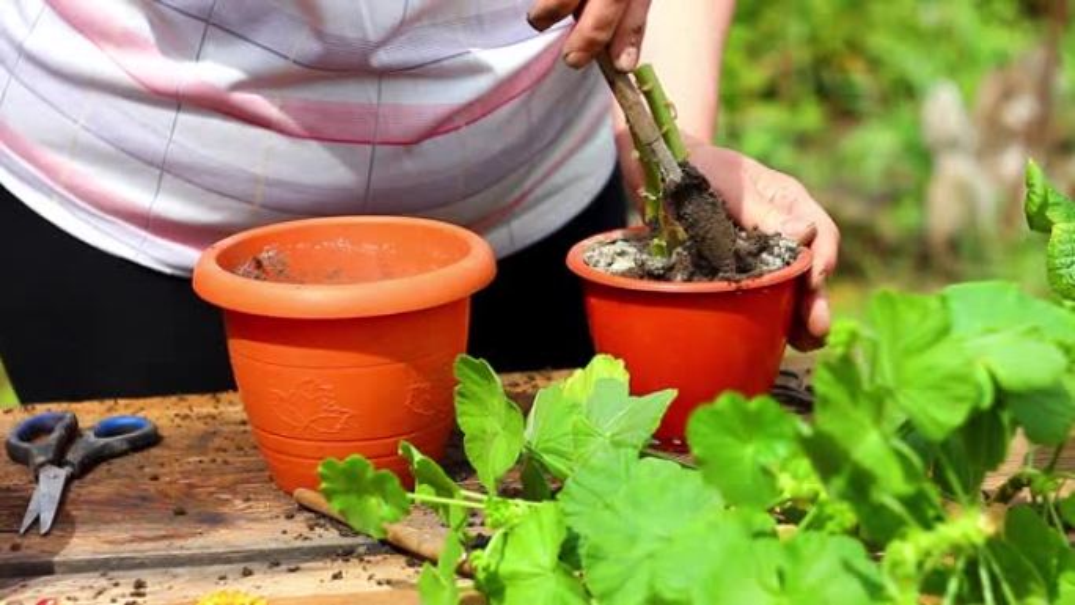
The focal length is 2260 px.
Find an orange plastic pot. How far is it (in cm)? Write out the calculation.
Pixel: (344, 333)
Edges: (250, 418), (464, 230)
Size in the image = sqrt((464 - 250)^2 + (418 - 230)^2) = 285 px
Physical size: about 16.4 cm
Depth = focal length * physical size / size in the image = 2260 * 16.4 / 285 = 130.0 cm
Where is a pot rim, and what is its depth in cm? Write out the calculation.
Pixel: (344, 294)
Edges: (194, 285), (495, 269)
Size in the image = sqrt((495 - 194)^2 + (285 - 269)^2) = 301 px
Physical size: about 17.0 cm
Depth = focal length * physical size / size in the image = 2260 * 17.0 / 301 = 127.6 cm
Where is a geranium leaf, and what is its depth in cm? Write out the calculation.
Pixel: (923, 363)
Edges: (887, 291), (954, 428)
Size in the image = sqrt((954 - 887)^2 + (428 - 291)^2) = 153 px
Physical size: about 6.6 cm
Depth = focal length * physical size / size in the image = 2260 * 6.6 / 153 = 97.5 cm
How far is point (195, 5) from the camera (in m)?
1.434
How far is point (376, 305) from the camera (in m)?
1.266
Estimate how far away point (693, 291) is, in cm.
133.0
